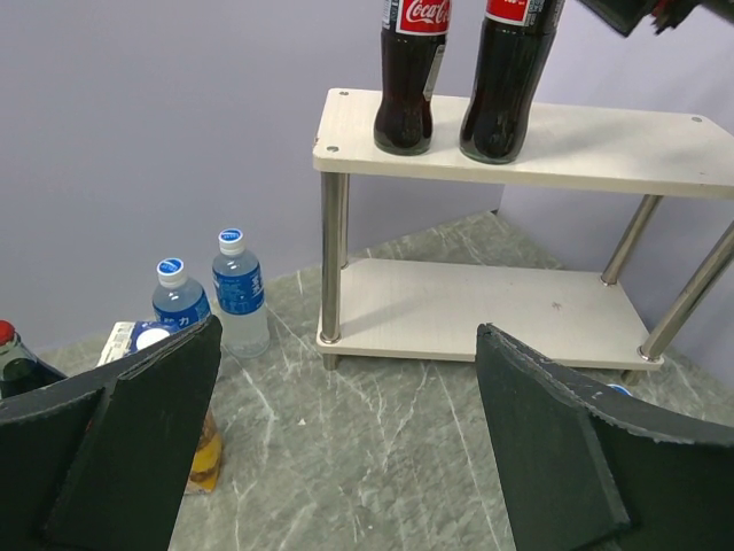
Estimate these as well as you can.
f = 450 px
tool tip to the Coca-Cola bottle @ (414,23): 32 centimetres
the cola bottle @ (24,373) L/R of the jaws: left
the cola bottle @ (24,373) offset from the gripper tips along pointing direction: 8 centimetres
